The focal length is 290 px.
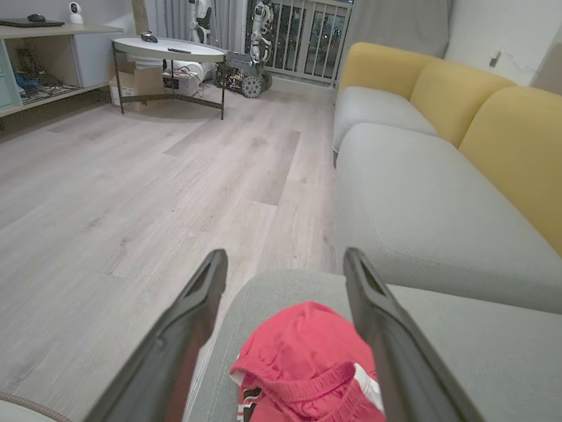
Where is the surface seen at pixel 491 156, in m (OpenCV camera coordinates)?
(0.906, -0.232, 1.234)

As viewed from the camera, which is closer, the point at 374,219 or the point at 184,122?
the point at 374,219

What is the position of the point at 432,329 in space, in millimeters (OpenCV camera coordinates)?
(254, 198, 482)

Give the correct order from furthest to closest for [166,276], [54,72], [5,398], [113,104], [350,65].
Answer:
[350,65], [113,104], [54,72], [166,276], [5,398]

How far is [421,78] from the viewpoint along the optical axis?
7.752 ft

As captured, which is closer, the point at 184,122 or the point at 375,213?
the point at 375,213

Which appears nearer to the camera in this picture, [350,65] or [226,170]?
[226,170]

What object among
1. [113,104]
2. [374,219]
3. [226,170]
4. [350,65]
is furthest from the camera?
[350,65]

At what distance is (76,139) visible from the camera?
66.20 inches

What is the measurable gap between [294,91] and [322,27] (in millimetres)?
807

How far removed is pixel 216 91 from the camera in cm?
305.4

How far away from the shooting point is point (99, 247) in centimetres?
101.4

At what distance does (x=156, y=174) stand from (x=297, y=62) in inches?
114.60

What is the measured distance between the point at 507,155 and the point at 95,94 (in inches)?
112.96

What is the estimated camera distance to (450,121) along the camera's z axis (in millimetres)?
1613

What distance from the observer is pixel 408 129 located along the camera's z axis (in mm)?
1595

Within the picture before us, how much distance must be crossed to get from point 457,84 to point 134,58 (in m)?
2.206

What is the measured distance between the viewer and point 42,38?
1.813 meters

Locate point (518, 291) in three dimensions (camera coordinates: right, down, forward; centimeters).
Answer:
(55.7, 18.8, 66.9)

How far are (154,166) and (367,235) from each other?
123.8 centimetres

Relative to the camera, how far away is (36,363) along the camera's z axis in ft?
2.209

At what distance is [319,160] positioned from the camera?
6.309 ft

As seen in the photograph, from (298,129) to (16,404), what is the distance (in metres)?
2.233
